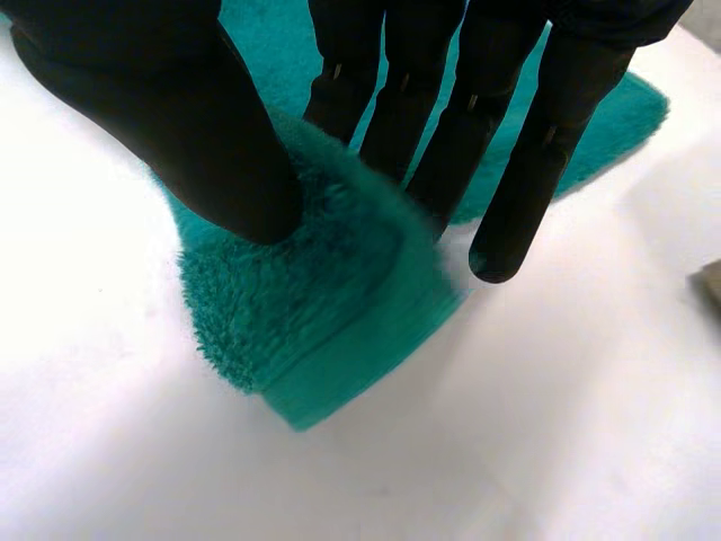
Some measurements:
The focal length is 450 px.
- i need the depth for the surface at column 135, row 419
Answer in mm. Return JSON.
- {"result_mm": 146}
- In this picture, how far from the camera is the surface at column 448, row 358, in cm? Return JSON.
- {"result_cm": 17.4}
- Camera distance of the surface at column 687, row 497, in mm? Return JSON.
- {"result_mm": 168}
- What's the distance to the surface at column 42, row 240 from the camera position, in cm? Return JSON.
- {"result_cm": 18.2}
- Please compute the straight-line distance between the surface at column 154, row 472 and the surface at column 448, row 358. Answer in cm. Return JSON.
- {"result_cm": 11.0}
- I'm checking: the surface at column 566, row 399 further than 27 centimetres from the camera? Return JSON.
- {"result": false}
